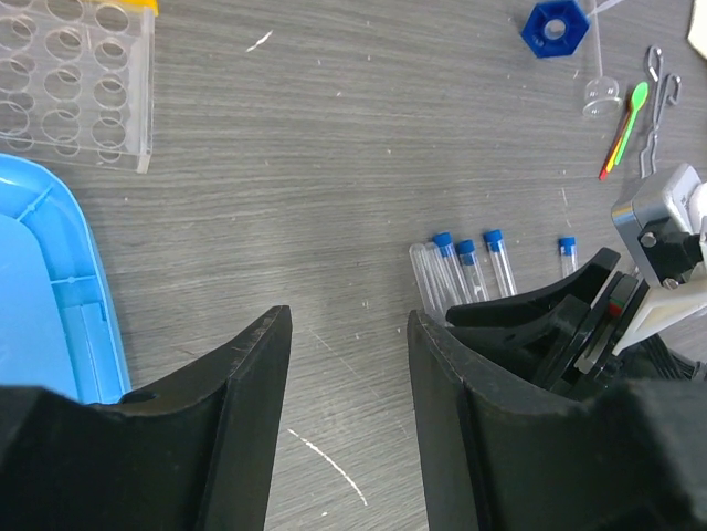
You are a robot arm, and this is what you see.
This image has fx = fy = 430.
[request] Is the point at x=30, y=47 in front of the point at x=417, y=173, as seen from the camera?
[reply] Yes.
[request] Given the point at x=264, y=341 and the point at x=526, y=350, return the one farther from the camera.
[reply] The point at x=526, y=350.
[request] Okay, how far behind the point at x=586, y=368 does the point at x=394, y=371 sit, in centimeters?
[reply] About 11.2 centimetres.
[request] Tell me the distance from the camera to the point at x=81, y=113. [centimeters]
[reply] About 22.4 centimetres.
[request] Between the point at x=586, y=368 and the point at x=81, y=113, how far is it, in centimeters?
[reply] About 28.0 centimetres.
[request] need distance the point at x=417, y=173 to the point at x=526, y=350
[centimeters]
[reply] About 16.2 centimetres.
